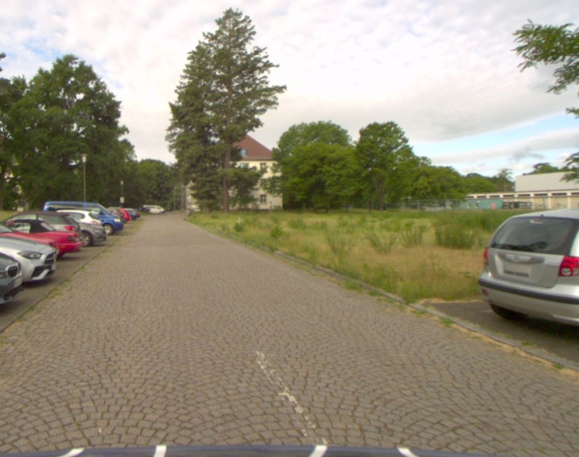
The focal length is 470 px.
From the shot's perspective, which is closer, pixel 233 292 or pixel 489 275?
pixel 489 275

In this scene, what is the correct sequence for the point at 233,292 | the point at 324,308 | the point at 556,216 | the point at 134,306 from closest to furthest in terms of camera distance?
the point at 134,306
the point at 324,308
the point at 233,292
the point at 556,216

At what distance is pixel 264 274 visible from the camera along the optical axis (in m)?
11.9

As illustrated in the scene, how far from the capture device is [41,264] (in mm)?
8474

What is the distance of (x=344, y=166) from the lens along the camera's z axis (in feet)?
236

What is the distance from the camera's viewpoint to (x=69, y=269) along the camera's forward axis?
1195cm

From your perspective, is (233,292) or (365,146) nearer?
(233,292)

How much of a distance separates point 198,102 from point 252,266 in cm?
5572

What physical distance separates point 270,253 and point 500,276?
10.8m

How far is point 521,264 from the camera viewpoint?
21.5 feet

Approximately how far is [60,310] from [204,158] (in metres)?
61.3

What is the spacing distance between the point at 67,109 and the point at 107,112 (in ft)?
21.2

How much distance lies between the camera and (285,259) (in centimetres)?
1527

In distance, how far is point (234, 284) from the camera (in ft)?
33.2

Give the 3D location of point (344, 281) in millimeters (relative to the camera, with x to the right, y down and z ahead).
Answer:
(999, 1120, 10941)

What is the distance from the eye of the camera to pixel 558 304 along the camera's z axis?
5.88m

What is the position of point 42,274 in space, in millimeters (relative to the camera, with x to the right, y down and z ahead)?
(-4821, 931, 8377)

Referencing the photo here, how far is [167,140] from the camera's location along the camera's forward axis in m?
70.1

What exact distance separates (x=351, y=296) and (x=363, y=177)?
53.9 m

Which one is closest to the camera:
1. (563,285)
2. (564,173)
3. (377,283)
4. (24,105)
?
(563,285)

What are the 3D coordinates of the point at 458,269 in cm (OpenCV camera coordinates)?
(378, 96, 1305)

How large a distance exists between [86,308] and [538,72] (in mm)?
9457

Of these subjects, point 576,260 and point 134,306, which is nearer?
point 576,260
